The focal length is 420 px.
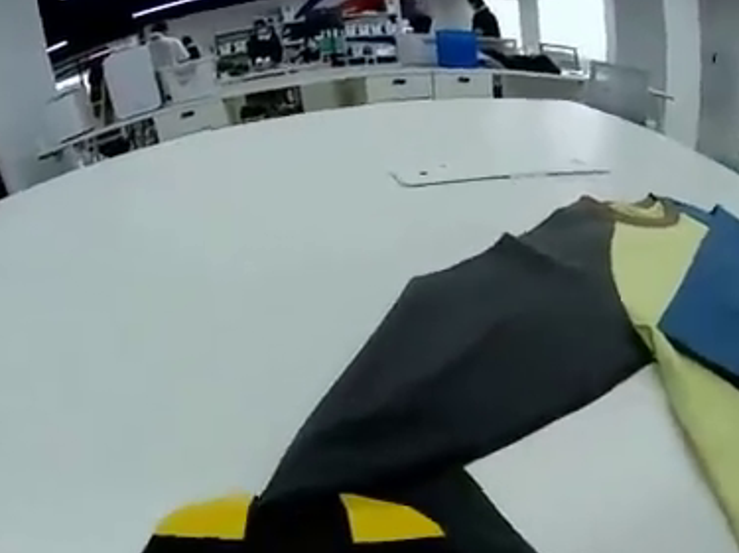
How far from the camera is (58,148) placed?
179.8cm

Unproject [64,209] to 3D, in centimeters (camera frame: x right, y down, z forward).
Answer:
(-49.3, -12.7, 54.6)

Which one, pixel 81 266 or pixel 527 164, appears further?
pixel 527 164

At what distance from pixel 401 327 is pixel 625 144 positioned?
69.5 cm

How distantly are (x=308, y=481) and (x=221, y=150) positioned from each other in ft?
2.200

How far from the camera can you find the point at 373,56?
538.5cm

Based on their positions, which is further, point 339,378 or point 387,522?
point 339,378

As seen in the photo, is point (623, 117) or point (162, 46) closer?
point (623, 117)

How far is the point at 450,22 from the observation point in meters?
5.790

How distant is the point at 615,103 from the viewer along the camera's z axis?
2.305 m

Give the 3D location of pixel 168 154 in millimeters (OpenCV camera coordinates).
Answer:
(-385, -253, 731)

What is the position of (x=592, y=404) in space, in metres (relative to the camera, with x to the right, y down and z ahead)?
(0.113, 0.058, 0.178)

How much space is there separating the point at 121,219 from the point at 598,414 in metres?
0.521

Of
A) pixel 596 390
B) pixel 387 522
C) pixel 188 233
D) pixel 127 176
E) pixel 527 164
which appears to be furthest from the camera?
pixel 127 176

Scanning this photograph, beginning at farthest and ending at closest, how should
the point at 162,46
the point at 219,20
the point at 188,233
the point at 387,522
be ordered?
the point at 219,20 > the point at 162,46 > the point at 188,233 > the point at 387,522

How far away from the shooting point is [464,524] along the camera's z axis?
13.3 cm

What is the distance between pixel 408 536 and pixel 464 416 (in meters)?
0.094

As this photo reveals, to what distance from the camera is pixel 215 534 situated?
3.15 inches

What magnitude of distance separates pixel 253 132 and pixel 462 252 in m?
0.628

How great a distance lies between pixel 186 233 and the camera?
38.2 centimetres

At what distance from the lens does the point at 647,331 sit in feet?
0.663

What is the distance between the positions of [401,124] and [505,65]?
87.63 inches

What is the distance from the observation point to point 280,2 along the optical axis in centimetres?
546.5
